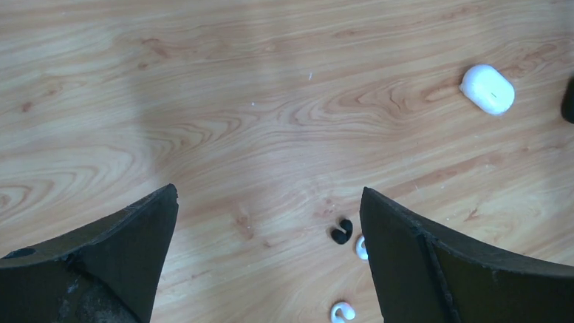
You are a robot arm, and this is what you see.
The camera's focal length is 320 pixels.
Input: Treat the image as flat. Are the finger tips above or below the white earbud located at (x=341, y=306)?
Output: Above.
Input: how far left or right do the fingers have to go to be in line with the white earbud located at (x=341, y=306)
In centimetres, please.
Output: 7.9 cm to the right.
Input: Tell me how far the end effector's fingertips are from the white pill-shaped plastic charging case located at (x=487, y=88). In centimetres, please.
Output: About 32.4 cm.
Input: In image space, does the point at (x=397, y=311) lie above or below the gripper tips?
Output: Below.
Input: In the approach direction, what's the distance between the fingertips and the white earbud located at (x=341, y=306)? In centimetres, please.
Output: About 1.0 cm.
